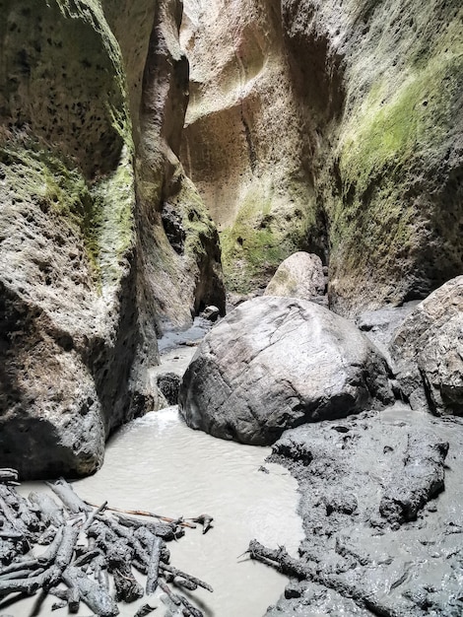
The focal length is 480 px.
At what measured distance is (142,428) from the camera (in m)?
5.62

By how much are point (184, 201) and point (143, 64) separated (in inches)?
145

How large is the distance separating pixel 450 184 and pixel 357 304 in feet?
9.56

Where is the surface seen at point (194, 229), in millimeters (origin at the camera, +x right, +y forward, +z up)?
(-1055, 13812, 2264)

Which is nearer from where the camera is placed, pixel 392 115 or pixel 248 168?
pixel 392 115

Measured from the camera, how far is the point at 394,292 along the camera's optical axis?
7695 mm

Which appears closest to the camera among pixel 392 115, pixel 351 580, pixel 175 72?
pixel 351 580

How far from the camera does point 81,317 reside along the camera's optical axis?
4781 millimetres

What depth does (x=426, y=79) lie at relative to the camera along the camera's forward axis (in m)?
7.55

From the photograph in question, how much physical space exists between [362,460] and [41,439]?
2.67 meters

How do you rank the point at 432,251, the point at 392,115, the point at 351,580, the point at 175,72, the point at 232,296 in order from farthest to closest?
the point at 232,296 → the point at 175,72 → the point at 392,115 → the point at 432,251 → the point at 351,580

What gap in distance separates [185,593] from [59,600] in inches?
26.0

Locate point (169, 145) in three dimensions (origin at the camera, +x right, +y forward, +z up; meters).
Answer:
(-1.83, 14.41, 4.86)

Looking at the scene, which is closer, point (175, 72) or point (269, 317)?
point (269, 317)

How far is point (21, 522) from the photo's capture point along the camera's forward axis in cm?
309

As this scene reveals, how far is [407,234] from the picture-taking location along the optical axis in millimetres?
7438

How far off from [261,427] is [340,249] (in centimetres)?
623

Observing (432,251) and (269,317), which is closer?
(269,317)

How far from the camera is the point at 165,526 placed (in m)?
3.19

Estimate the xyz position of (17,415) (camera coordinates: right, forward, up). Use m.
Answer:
(-1.78, 4.02, -0.89)

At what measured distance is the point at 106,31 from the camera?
6512 millimetres

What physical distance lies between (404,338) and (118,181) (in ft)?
13.2

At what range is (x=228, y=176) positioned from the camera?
19.0 meters
